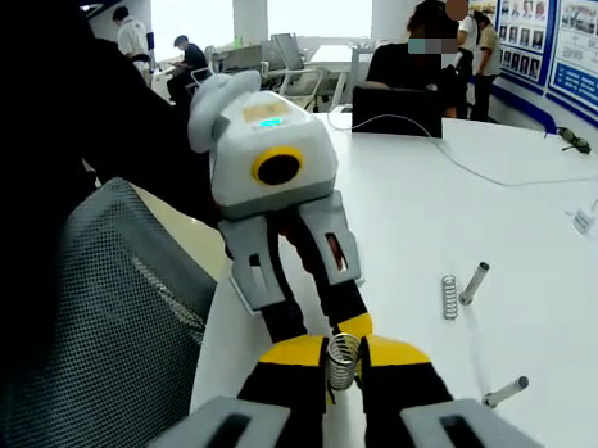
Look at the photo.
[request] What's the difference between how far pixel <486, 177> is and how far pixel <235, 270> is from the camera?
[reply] by 0.264 metres
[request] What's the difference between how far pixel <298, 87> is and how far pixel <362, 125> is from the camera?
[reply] by 1.585 metres
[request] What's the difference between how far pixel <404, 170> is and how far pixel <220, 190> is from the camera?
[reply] by 0.316 metres
